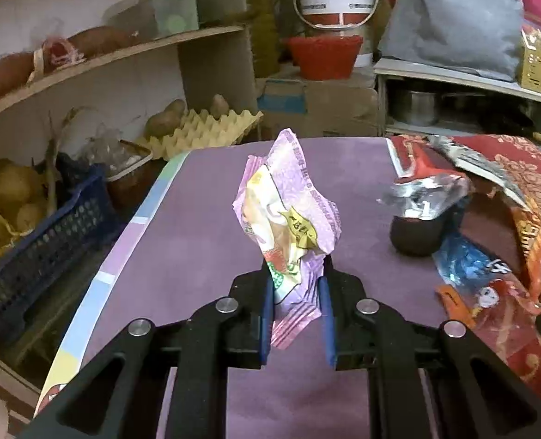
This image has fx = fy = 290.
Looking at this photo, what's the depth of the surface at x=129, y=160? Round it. 20 inches.
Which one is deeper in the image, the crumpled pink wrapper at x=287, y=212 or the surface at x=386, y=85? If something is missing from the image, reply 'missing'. The surface at x=386, y=85.
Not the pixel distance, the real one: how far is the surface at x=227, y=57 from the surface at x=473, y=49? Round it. 29 inches.
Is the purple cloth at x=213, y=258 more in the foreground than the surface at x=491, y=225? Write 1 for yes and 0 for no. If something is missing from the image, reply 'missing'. 0
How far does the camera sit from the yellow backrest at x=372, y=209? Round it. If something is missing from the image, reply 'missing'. missing
